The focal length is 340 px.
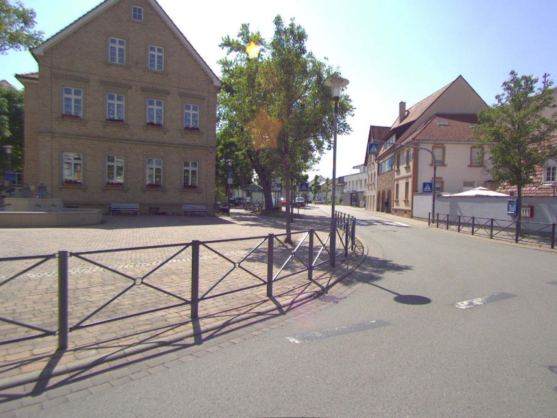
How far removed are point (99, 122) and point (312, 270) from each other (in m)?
21.6

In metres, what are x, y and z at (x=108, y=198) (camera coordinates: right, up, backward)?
(-11.66, 0.71, -24.14)

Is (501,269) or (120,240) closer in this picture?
(501,269)

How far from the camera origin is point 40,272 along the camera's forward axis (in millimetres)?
6813

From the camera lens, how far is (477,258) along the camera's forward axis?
9.37 m

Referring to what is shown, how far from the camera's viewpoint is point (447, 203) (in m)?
24.5

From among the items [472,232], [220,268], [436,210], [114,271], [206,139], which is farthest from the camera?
[206,139]

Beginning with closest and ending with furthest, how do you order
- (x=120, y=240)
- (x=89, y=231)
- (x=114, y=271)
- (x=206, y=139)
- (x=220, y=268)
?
(x=114, y=271)
(x=220, y=268)
(x=120, y=240)
(x=89, y=231)
(x=206, y=139)

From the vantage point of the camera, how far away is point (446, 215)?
80.5 feet

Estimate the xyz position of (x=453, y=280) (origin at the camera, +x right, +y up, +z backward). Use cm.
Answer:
(362, -141, -690)

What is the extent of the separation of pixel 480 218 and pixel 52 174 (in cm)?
2749

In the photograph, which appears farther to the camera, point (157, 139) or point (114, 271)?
point (157, 139)

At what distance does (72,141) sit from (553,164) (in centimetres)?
3145

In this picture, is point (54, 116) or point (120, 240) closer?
point (120, 240)

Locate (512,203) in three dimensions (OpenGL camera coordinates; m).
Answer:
(12.92, 0.28, -18.25)

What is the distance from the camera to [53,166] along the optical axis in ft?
75.0

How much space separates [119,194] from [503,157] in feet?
78.1

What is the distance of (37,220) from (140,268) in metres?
10.5

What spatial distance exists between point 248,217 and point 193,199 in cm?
557

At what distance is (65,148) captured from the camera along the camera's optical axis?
76.0 feet

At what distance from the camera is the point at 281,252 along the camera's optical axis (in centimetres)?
989

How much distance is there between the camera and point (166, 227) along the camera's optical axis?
1473cm

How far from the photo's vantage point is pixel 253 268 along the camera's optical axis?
7.78m
